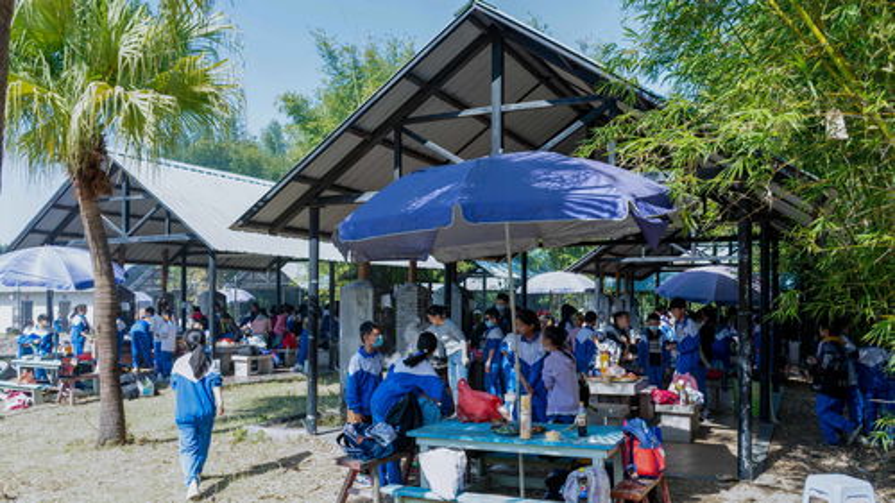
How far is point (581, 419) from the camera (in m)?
5.002
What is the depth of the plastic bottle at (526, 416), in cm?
494.1
